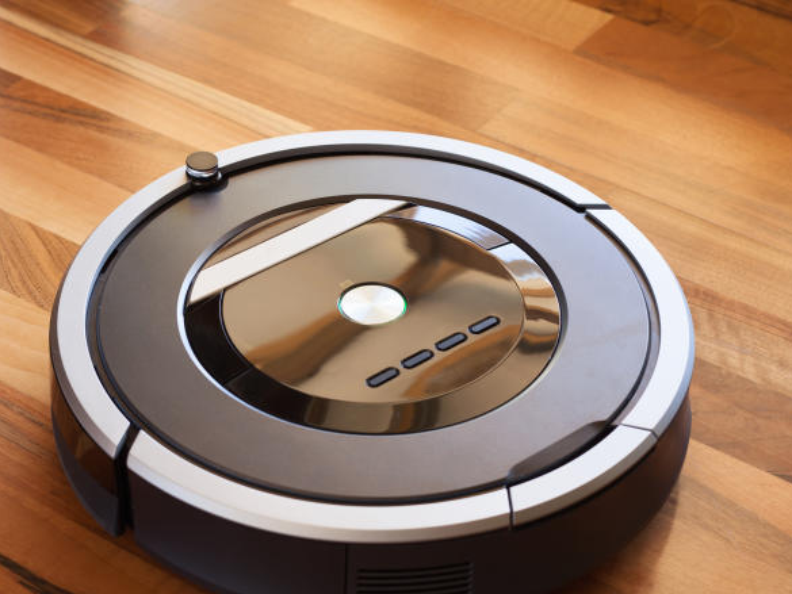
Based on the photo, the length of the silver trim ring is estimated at 33.9 centimetres.
